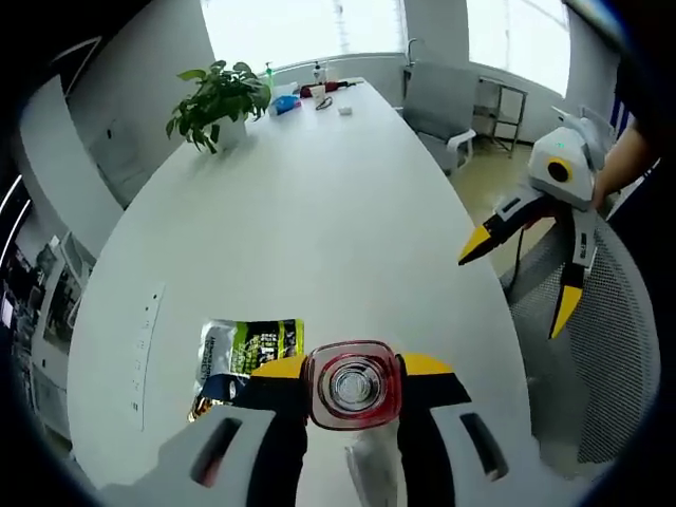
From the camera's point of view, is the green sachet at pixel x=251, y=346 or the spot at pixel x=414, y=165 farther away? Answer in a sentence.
Depth comparison of the spot at pixel x=414, y=165 and the green sachet at pixel x=251, y=346: the farther is the spot at pixel x=414, y=165.
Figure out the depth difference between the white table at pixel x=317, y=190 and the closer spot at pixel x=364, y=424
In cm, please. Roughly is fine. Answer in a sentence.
Taking the spot at pixel x=364, y=424 as the reference, the white table at pixel x=317, y=190 is farther away by 35cm.
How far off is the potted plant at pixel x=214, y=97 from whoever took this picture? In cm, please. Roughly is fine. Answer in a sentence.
Seen from the camera, the potted plant at pixel x=214, y=97 lies at a depth of 48cm.
